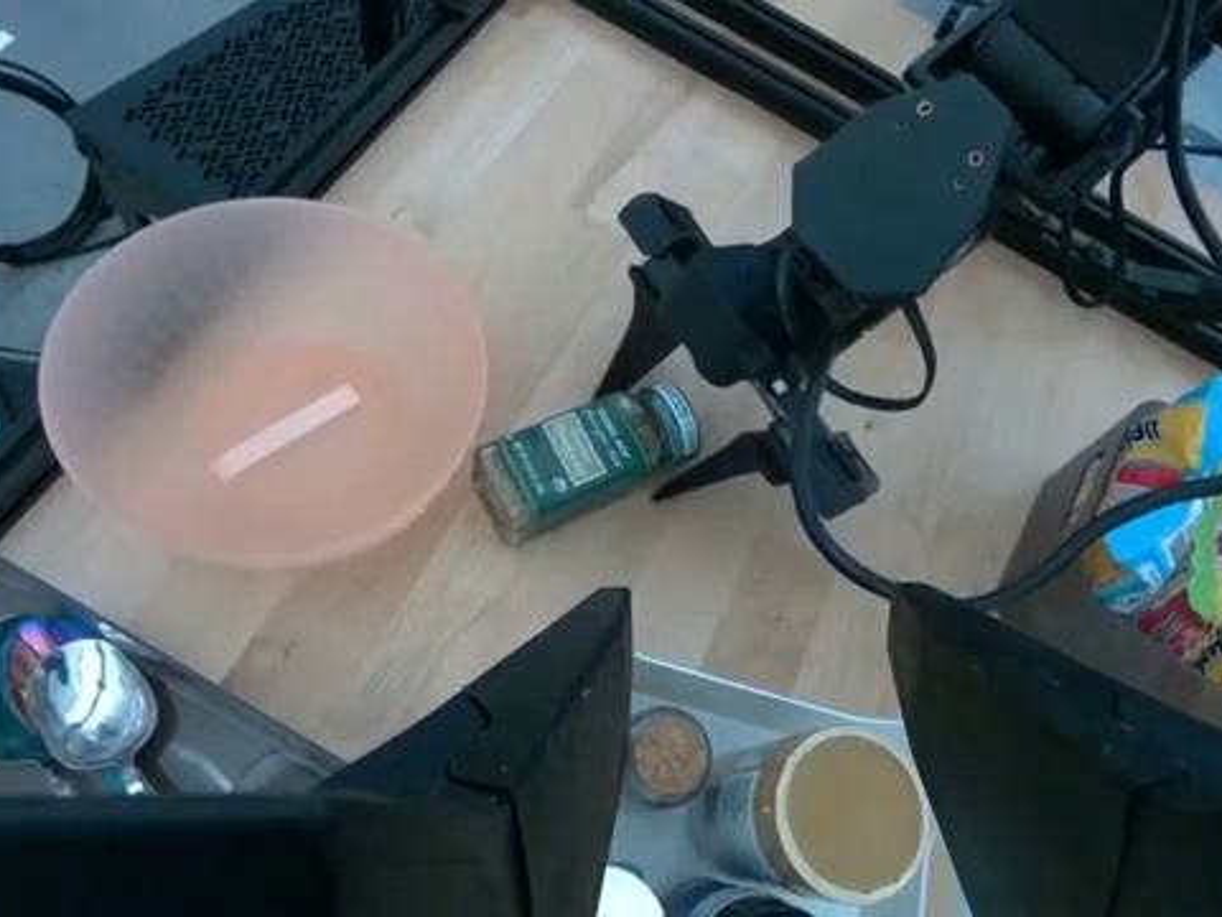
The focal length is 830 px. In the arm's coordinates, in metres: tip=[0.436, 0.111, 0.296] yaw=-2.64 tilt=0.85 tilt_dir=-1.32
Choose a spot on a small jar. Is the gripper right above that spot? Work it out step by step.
Small jar: pixel (579, 459)
Where the gripper would land: (519, 800)
Offset right in the image ≈ 0.010 m
Offset up in the image ≈ 0.144 m
Image right, in the arm's axes = (cos(yaw), sin(yaw)) = (cos(-2.64), sin(-2.64)) = (-0.877, -0.481)
Image up, in the arm's axes = (-sin(yaw), cos(yaw)) = (0.481, -0.877)
Move = offset right · image right + offset up · image up = 0.010 · (-0.877, -0.481) + 0.144 · (0.481, -0.877) = (0.060, -0.131) m
Target = tip + move = (0.436, 0.111) + (0.060, -0.131) = (0.496, -0.020) m
Distance to move = √(0.060² + (-0.131)²) = 0.144 m
Lined up (within 0.02 m)? 0.144 ≥ 0.02, so no
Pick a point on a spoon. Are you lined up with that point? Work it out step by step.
Spoon: pixel (87, 696)
Where the gripper would land: (519, 800)
Offset right in the image ≈ -0.170 m
Offset up in the image ≈ 0.029 m
Image right, in the arm's axes = (cos(yaw), sin(yaw)) = (cos(-2.64), sin(-2.64)) = (-0.877, -0.481)
Image up, in the arm's axes = (-sin(yaw), cos(yaw)) = (0.481, -0.877)
Move = offset right · image right + offset up · image up = -0.170 · (-0.877, -0.481) + 0.029 · (0.481, -0.877) = (0.163, 0.056) m
Target = tip + move = (0.436, 0.111) + (0.163, 0.056) = (0.599, 0.167) m
Distance to move = √(0.163² + 0.056²) = 0.172 m
Lined up (within 0.02 m)? 0.172 ≥ 0.02, so no
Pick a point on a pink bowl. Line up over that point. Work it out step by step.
Pink bowl: pixel (260, 368)
Where the gripper would land: (519, 800)
Offset right in the image ≈ -0.145 m
Offset up in the image ≈ 0.191 m
Image right, in the arm's axes = (cos(yaw), sin(yaw)) = (cos(-2.64), sin(-2.64)) = (-0.877, -0.481)
Image up, in the arm's axes = (-sin(yaw), cos(yaw)) = (0.481, -0.877)
Move = offset right · image right + offset up · image up = -0.145 · (-0.877, -0.481) + 0.191 · (0.481, -0.877) = (0.219, -0.098) m
Target = tip + move = (0.436, 0.111) + (0.219, -0.098) = (0.655, 0.013) m
Distance to move = √(0.219² + (-0.098)²) = 0.240 m
Lined up already (within 0.02 m)? 0.240 ≥ 0.02, so no
